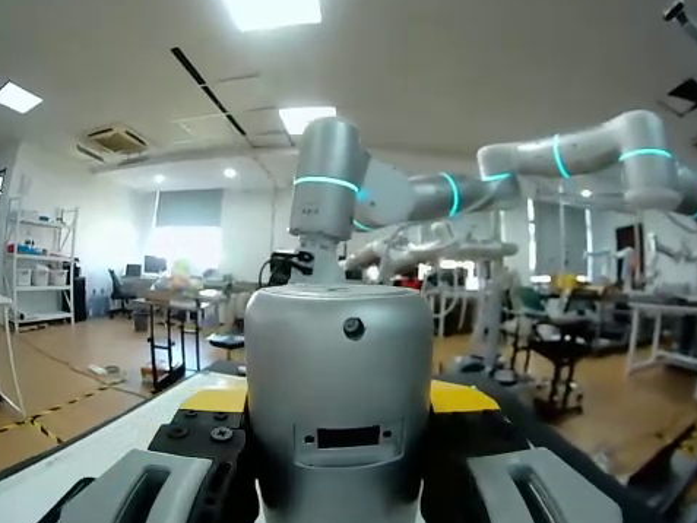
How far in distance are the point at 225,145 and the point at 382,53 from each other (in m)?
2.62

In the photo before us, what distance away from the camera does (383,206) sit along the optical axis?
50.2cm

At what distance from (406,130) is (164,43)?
2700mm

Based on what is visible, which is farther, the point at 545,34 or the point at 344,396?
the point at 545,34

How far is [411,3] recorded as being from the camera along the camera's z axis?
1415 millimetres

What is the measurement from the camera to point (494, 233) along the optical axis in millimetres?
2016

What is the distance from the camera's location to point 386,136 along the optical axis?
3507mm

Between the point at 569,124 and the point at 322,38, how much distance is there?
2776 millimetres

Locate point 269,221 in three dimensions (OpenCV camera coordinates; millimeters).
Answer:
(-1234, -624, 4714)

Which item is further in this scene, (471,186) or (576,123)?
(576,123)

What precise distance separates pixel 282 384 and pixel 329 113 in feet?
10.78

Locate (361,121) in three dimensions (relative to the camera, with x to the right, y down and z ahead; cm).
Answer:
(14.9, -154.3, 318.5)

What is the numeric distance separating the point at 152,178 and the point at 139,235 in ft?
3.94

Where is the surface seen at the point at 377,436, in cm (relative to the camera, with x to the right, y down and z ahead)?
(0.7, 4.3, 6.7)

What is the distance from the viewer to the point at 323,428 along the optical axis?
0.216 ft

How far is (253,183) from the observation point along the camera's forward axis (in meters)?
4.76

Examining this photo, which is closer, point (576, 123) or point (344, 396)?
point (344, 396)

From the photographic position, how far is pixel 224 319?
3.77m

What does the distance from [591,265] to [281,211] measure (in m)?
5.08

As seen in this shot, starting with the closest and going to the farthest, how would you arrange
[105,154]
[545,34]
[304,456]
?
[304,456] < [545,34] < [105,154]

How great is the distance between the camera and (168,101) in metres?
2.44

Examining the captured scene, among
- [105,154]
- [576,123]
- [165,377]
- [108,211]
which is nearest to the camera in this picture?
[165,377]

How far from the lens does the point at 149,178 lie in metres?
4.34
